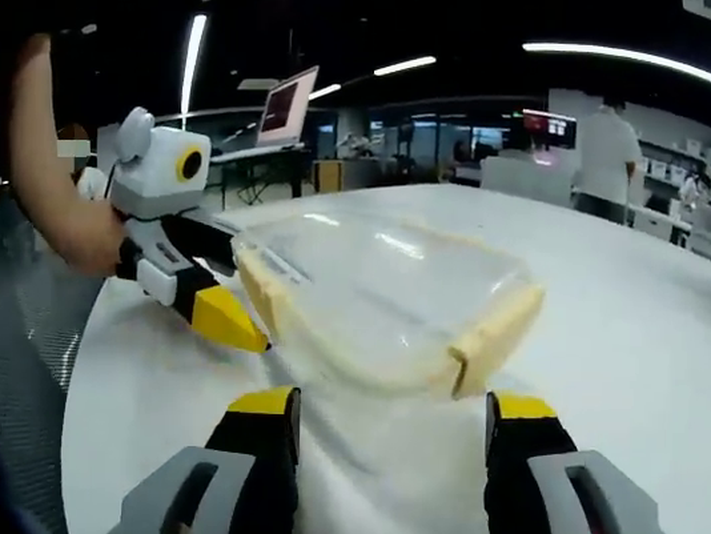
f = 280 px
(1) I want the one farther from the camera, the spot at (557,293) or the spot at (597,196).
Solution: the spot at (597,196)
(2) I want the one farther from the camera, the spot at (501,232) or the spot at (555,184).
Solution: the spot at (555,184)
(3) I want the one farther from the camera, the spot at (289,136) or the spot at (321,137).
Solution: the spot at (321,137)
(4) i need the depth for the spot at (542,171)
I need it in centimetres. Round it.
Solution: 113 centimeters
(5) I need the actual distance from the spot at (555,184) to the spot at (597,196), not the on-screen one. I need it in centimetres. Round it.
Solution: 103 centimeters
